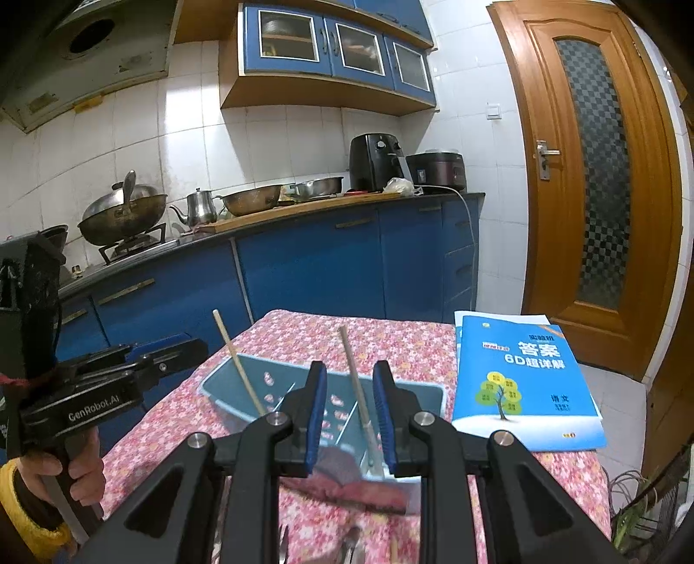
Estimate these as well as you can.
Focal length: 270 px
i need the depth for pixel (522, 106)
A: 125.4 cm
B: 77.3 cm
=> B
i need the depth for pixel (379, 283)
A: 47.1 cm
B: 24.3 cm
C: 176.9 cm
D: 91.3 cm
=> D
i need the depth for pixel (429, 125)
A: 185.5 cm
B: 126.6 cm
C: 86.4 cm
D: 271.8 cm
=> B
i need the depth for pixel (132, 403)
A: 19.7 cm
B: 9.6 cm
=> B
i need the depth for pixel (439, 181)
A: 67.3 cm
B: 39.8 cm
C: 113.7 cm
D: 23.6 cm
=> C
